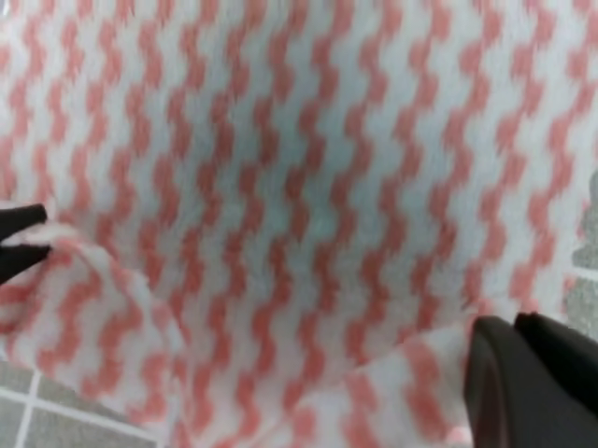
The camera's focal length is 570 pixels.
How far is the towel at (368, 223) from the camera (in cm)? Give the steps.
True size ≈ 16.2 cm
Endpoints: (49, 223), (578, 223)
Apparent size = 578 − 49 = 529 px
Distance = focal length × true size ÷ apparent size = 570 × 16.2 ÷ 529 = 17.5 cm
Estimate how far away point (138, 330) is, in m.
0.167
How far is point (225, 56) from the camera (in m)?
0.186
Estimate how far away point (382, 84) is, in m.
0.176
